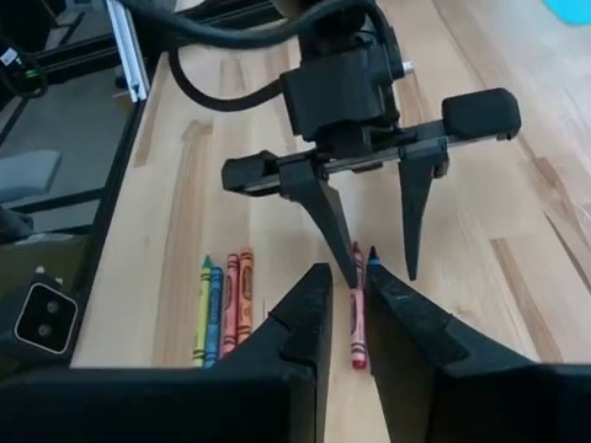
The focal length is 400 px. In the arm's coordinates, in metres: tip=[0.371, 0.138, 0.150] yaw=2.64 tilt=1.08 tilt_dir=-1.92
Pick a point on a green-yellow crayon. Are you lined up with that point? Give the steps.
Green-yellow crayon: at (200, 342)
Where the gripper would land, going straight down: (407, 422)
Error right in the picture ~ -0.133 m
Error up in the picture ~ 0.057 m
Picture right, in the arm's axes = (cos(yaw), sin(yaw)) = (cos(2.64), sin(2.64)) = (-0.877, 0.481)
Picture up, in the arm's axes = (-sin(yaw), cos(yaw)) = (-0.481, -0.877)
Move = error right * picture right + error up * picture up = -0.133 * (-0.877, 0.481) + 0.057 * (-0.481, -0.877) = (0.089, -0.114) m
New position = tip + move = (0.371, 0.138) + (0.089, -0.114) = (0.460, 0.024) m
Distance to move = sqrt(0.089**2 + (-0.114)**2) = 0.145 m
Lined up (within 0.02 m)? 0.145 >= 0.02, so no
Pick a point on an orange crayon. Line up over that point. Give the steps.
Orange crayon: at (246, 257)
Where the gripper would land, going straight down: (407, 422)
Error right in the picture ~ -0.106 m
Error up in the picture ~ 0.124 m
Picture right, in the arm's axes = (cos(yaw), sin(yaw)) = (cos(2.64), sin(2.64)) = (-0.877, 0.481)
Picture up, in the arm's axes = (-sin(yaw), cos(yaw)) = (-0.481, -0.877)
Move = error right * picture right + error up * picture up = -0.106 * (-0.877, 0.481) + 0.124 * (-0.481, -0.877) = (0.033, -0.160) m
New position = tip + move = (0.371, 0.138) + (0.033, -0.160) = (0.404, -0.022) m
Distance to move = sqrt(0.033**2 + (-0.160)**2) = 0.163 m
Lined up before the move (within 0.02 m)? 0.163 >= 0.02, so no
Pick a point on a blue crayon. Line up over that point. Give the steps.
Blue crayon: at (216, 277)
Where the gripper would land, going straight down: (407, 422)
Error right in the picture ~ -0.129 m
Error up in the picture ~ 0.108 m
Picture right, in the arm's axes = (cos(yaw), sin(yaw)) = (cos(2.64), sin(2.64)) = (-0.877, 0.481)
Picture up, in the arm's axes = (-sin(yaw), cos(yaw)) = (-0.481, -0.877)
Move = error right * picture right + error up * picture up = -0.129 * (-0.877, 0.481) + 0.108 * (-0.481, -0.877) = (0.061, -0.157) m
New position = tip + move = (0.371, 0.138) + (0.061, -0.157) = (0.432, -0.019) m
Distance to move = sqrt(0.061**2 + (-0.157)**2) = 0.168 m
Lined up before the move (within 0.02 m)? 0.168 >= 0.02, so no
